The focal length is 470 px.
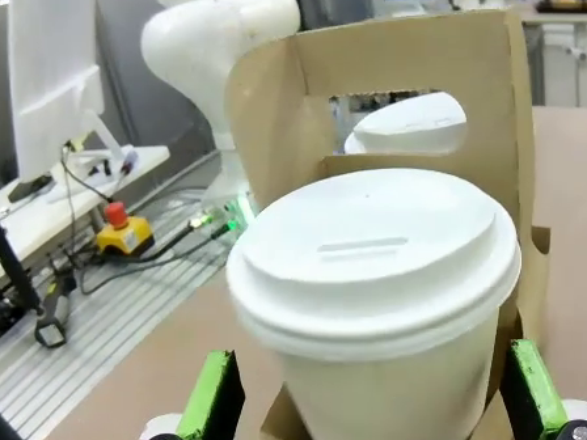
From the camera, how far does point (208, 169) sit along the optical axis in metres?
3.64

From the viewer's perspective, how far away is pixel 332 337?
11.0cm

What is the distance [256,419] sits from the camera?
29.6 cm

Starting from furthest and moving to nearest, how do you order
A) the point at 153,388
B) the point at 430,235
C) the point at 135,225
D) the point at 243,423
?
1. the point at 135,225
2. the point at 153,388
3. the point at 243,423
4. the point at 430,235

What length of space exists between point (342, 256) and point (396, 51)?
8.0cm

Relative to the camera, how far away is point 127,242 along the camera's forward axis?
0.85 m

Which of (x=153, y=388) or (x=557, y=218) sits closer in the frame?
(x=153, y=388)

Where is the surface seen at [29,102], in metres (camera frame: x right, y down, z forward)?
(-0.461, -0.203, 0.723)

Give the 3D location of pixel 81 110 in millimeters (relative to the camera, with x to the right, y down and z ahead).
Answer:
(-459, -235, 943)

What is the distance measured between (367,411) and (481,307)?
0.05 meters

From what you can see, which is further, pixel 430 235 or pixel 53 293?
pixel 53 293

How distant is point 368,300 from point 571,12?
2.04 metres

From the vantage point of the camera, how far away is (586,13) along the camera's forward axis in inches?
60.79

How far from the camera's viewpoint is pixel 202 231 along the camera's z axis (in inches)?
30.72

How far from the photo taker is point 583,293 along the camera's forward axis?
31.0cm

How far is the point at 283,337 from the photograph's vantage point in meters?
0.12

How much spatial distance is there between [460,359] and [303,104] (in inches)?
4.44

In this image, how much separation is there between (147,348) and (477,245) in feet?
1.13

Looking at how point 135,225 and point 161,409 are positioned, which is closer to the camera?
point 161,409

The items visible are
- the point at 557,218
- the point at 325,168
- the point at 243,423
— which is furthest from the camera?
the point at 557,218

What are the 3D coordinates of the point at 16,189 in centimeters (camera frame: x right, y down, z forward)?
(-70.9, -8.3, 107.4)

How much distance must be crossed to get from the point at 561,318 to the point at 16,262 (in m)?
0.60

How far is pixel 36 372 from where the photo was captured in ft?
2.06
